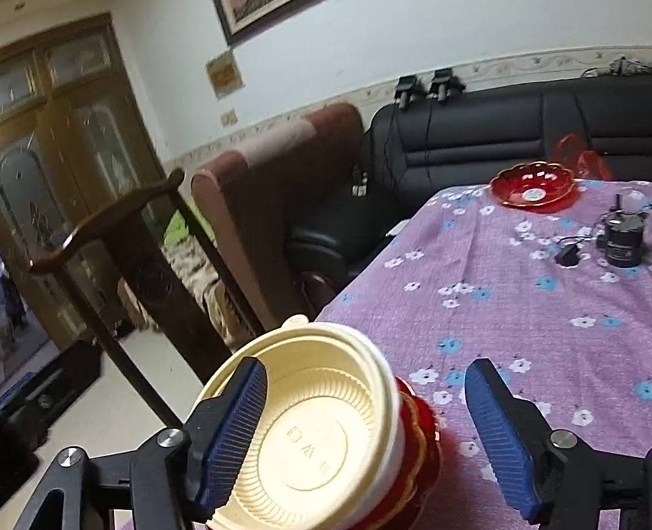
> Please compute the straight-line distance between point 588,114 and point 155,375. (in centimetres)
253.0 centimetres
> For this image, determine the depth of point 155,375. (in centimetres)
198.3 centimetres
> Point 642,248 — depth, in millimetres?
367 millimetres
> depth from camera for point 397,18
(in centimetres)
152.0 centimetres
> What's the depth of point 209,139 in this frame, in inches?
107.7 inches
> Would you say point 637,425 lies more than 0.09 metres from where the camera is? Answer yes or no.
Yes
